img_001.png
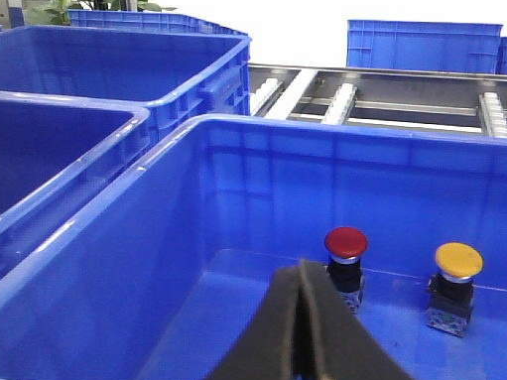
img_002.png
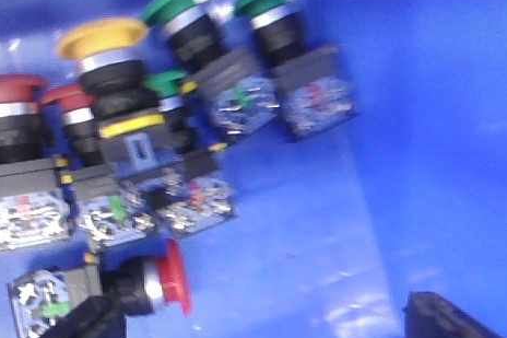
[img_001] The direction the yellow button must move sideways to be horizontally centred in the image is left.
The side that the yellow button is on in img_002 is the left.
